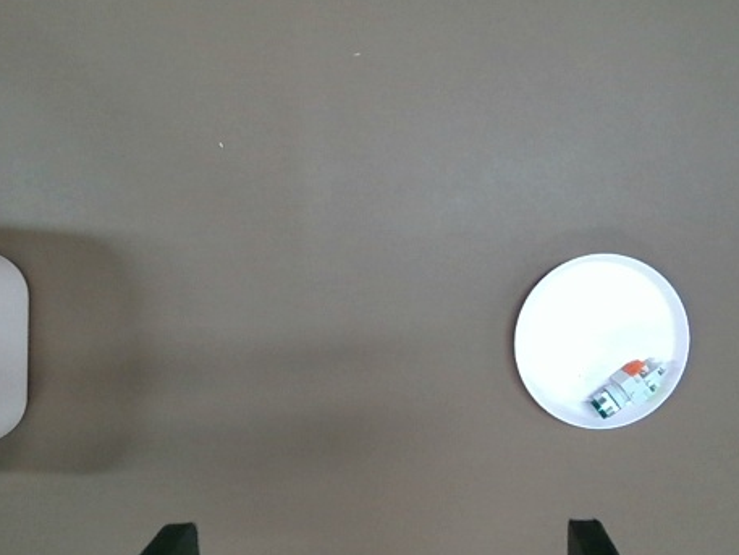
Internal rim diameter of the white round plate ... 173 mm
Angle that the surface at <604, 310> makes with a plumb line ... 88°
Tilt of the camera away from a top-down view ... 5°
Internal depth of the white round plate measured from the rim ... 12 mm
